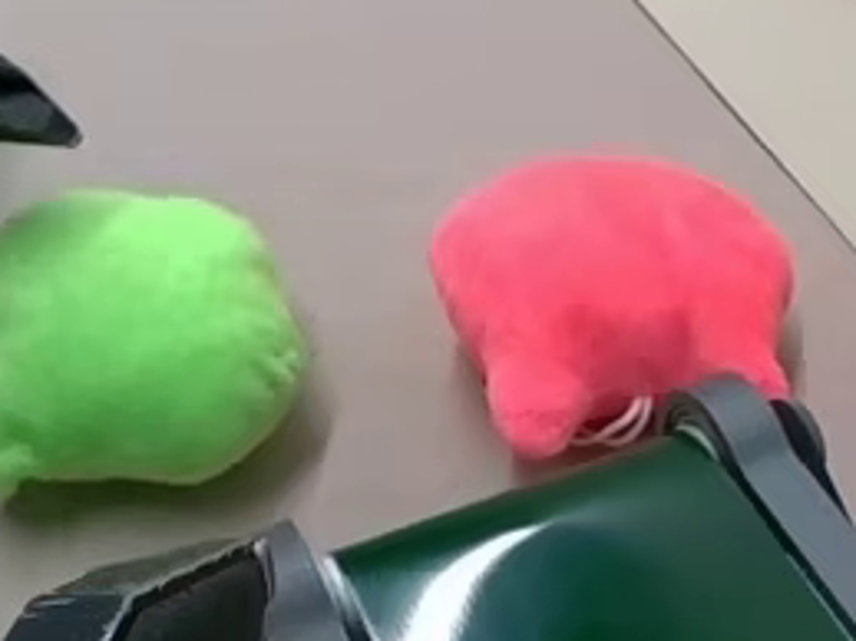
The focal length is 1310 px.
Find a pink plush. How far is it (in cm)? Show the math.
Pixel: (603, 285)
Edges: (458, 331), (784, 246)
Span in pixels = √((784 − 458)² + (331 − 246)²) = 337 px
True span ≈ 9.2 cm
Distance = focal length × true span ÷ span in pixels = 1310 × 9.2 ÷ 337 = 35.8 cm
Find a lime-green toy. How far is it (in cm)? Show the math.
Pixel: (123, 328)
Edges: (52, 202), (164, 482)
Span in pixels = √((164 − 52)² + (482 − 202)²) = 302 px
True span ≈ 7.5 cm
Distance = focal length × true span ÷ span in pixels = 1310 × 7.5 ÷ 302 = 32.5 cm
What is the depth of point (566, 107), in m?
0.439
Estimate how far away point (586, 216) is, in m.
0.333
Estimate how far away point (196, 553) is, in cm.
9.4
